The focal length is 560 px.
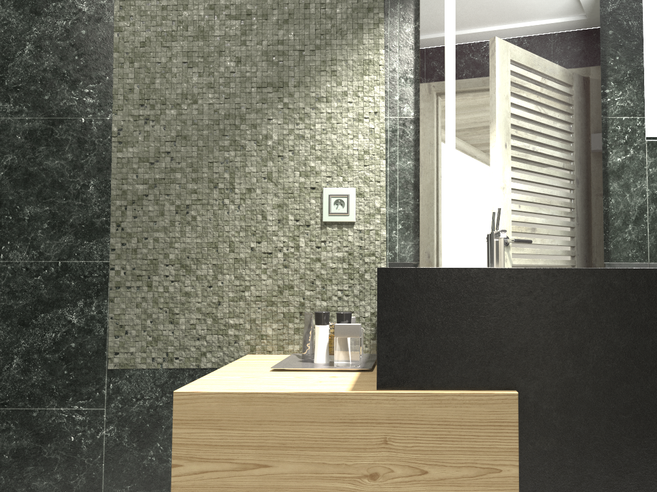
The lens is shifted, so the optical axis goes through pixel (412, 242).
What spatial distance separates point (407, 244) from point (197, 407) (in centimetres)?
95

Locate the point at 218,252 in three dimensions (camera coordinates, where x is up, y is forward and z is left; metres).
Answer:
(-0.04, 2.11, 0.73)

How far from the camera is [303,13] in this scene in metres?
2.16

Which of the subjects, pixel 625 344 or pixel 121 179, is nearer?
pixel 625 344

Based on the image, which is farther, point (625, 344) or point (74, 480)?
point (74, 480)

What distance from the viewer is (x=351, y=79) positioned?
214 cm

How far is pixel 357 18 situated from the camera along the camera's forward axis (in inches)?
84.9

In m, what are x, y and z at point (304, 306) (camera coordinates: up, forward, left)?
(-0.24, 2.10, 0.41)

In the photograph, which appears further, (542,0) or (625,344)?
(542,0)

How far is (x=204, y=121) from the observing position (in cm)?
214

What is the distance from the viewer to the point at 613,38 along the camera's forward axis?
215 cm

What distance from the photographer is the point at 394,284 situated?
4.88ft

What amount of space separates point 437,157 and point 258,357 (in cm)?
98

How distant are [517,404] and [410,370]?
11.3 inches

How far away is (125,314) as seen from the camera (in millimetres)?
2102

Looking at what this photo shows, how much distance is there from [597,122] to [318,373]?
1346mm

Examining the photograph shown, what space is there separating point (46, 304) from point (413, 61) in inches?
65.5

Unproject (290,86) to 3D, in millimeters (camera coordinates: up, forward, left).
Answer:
(594, 2144, 467)

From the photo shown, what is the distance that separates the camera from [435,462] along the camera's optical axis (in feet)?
4.72

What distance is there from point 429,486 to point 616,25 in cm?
179

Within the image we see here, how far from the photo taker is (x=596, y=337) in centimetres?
148
